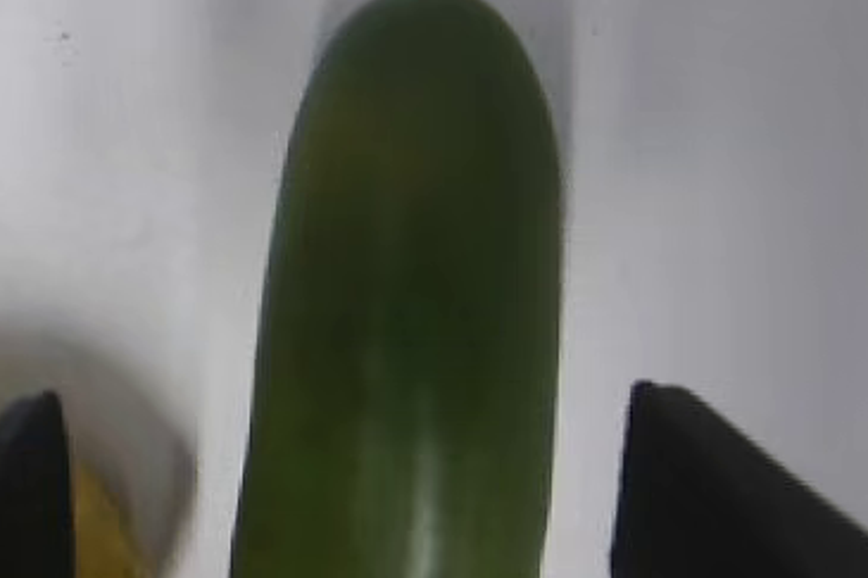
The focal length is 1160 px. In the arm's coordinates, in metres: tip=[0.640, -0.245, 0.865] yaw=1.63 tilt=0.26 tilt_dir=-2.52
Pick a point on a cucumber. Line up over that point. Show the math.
Cucumber: pixel (391, 512)
Where the gripper would land: (366, 380)
Error right in the image ≈ 0.004 m
Error up in the image ≈ -0.016 m
Image right, in the arm's axes = (cos(yaw), sin(yaw)) = (cos(1.63), sin(1.63)) = (-0.059, 0.998)
Image up, in the arm's axes = (-sin(yaw), cos(yaw)) = (-0.998, -0.059)
Move = error right × image right + error up × image up = 0.004 × (-0.059, 0.998) + (-0.016) × (-0.998, -0.059) = (0.016, 0.005) m
New position = tip + move = (0.640, -0.245) + (0.016, 0.005) = (0.656, -0.240) m
Length of the move = √(0.016² + 0.005²) = 0.017 m
Lined up before moving (within 0.02 m)? 0.017 < 0.02, so yes
